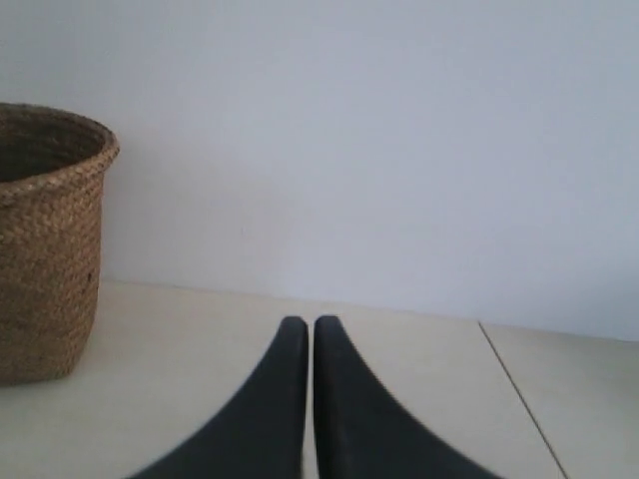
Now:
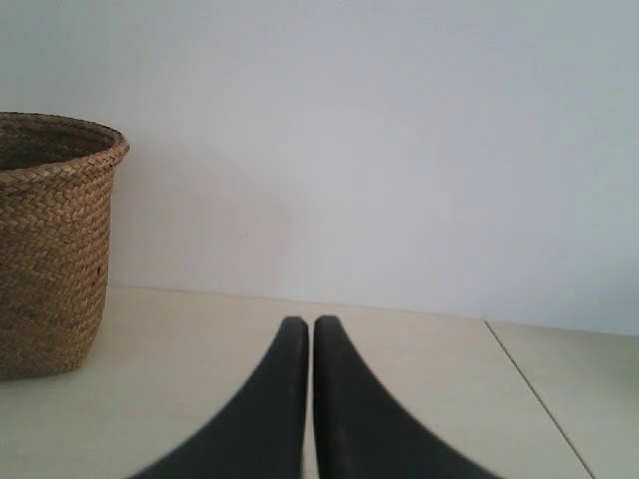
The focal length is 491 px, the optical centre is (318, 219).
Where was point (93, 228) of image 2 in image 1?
[82, 235]
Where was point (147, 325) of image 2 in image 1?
[139, 325]
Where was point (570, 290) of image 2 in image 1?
[568, 295]
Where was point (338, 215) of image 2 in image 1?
[337, 215]
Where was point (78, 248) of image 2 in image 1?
[67, 258]
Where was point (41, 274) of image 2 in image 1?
[29, 286]
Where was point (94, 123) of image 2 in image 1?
[84, 117]
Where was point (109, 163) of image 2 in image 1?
[98, 170]
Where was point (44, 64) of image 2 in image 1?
[31, 54]
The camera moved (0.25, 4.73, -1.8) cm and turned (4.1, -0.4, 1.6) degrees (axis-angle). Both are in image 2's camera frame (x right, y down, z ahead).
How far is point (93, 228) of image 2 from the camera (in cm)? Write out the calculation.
Same point in image 1: (82, 235)
Lens distortion: small
With the camera's turn undone = (82, 235) rotated by (-4.1, 0.4, -1.6) degrees = (86, 277)
Parallax in y = 277 - 228 = 49 px
Pixels from centre = 277 - 219 = 58 px
Depth = (focal length · move down - pixels from centre · move ahead) / parallax = (491 · 4.73 - 58 · (-1.8)) / 49 = (2322.43 - (-104.4)) / 49 = 2426.83 / 49 = 49.5 cm
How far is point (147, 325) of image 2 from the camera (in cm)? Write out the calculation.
Same point in image 1: (139, 325)
Lens distortion: small
With the camera's turn undone = (139, 325) rotated by (-4.1, 0.4, -1.6) degrees = (143, 367)
Parallax in y = 367 - 325 = 42 px
Pixels from centre = 367 - 219 = 148 px
Depth = (focal length · move down - pixels from centre · move ahead) / parallax = (491 · 4.73 - 148 · (-1.8)) / 42 = (2322.43 - (-266.4)) / 42 = 2588.83 / 42 = 61.6 cm
